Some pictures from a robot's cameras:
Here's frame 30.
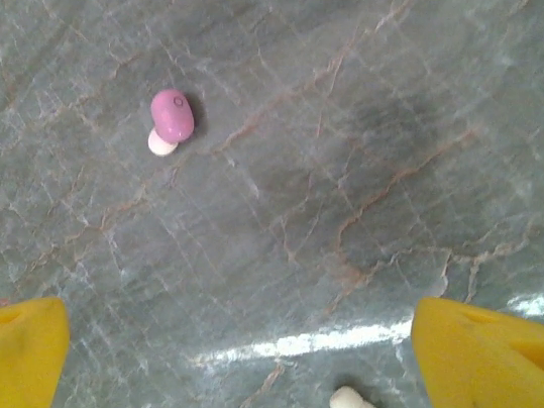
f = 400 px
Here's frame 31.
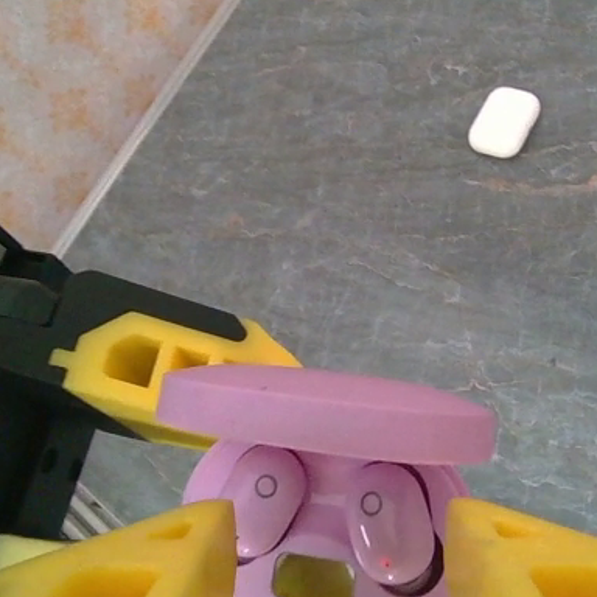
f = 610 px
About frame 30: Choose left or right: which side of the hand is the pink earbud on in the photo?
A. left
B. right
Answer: A.
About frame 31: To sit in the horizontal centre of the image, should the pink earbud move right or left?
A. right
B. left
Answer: B.
